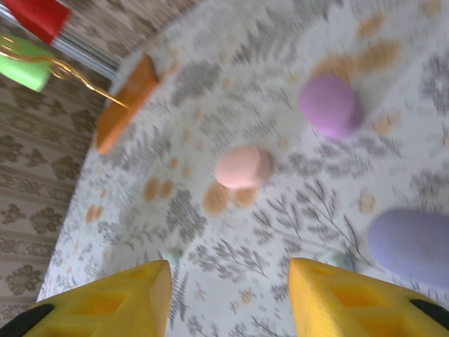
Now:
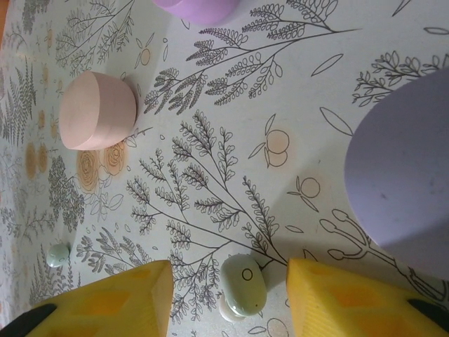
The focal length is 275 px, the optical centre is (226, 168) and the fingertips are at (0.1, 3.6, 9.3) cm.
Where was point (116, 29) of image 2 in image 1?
[262, 125]
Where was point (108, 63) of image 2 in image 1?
[251, 141]
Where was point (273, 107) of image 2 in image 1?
[366, 184]
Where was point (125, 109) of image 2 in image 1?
[265, 169]
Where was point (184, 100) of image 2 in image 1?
[309, 172]
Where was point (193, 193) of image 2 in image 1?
[308, 222]
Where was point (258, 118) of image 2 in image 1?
[357, 187]
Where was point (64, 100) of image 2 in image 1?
[228, 156]
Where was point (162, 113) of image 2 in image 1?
[291, 176]
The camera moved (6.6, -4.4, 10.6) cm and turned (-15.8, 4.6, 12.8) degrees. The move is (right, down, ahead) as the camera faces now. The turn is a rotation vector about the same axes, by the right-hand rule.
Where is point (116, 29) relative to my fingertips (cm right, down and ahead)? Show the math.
In image 1: (262, 125)
Lens distortion: small
Corrected for the turn = (262, 125) rotated by (15.8, -4.6, -12.8) degrees = (222, 37)
Shift in x = 222 - 116 = 106 px
Pixels from centre = 222 - 226 = -4 px
Depth = (focal length * move right - pixels from centre * move ahead) / shift = (275 * 6.6 - (-4) * 10.6) / 106 = (1815 - (-42.4)) / 106 = 1857.4 / 106 = 17.5 cm
Right of the camera: about -7.1 cm
Down from the camera: about -9.0 cm
From the fingertips = (right, down, depth) - fingertips = (-7.1, -9.0, 17.5) - (0.1, 3.6, 9.3) = (-7.2, -12.6, 8.2) cm
Between the fingers? no
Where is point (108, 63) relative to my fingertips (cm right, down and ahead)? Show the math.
In image 1: (251, 141)
Lens distortion: small
Corrected for the turn = (251, 141) rotated by (15.8, -4.6, -12.8) degrees = (214, 58)
Shift in x = 214 - 108 = 106 px
Pixels from centre = 214 - 226 = -12 px
Depth = (focal length * move right - pixels from centre * move ahead) / shift = (275 * 6.6 - (-12) * 10.6) / 106 = (1815 - (-127.2)) / 106 = 1942.2 / 106 = 18.3 cm
Right of the camera = (x - centre x) * depth / focal length = (108 - 226) * 18.3 / 275 = -7.9 cm
Down from the camera = (y - centre y) * depth / focal length = (63 - 168) * 18.3 / 275 = -7.0 cm
From the fingertips = (right, down, depth) - fingertips = (-7.9, -7.0, 18.3) - (0.1, 3.6, 9.3) = (-8.0, -10.6, 9.0) cm
Between the fingers? no
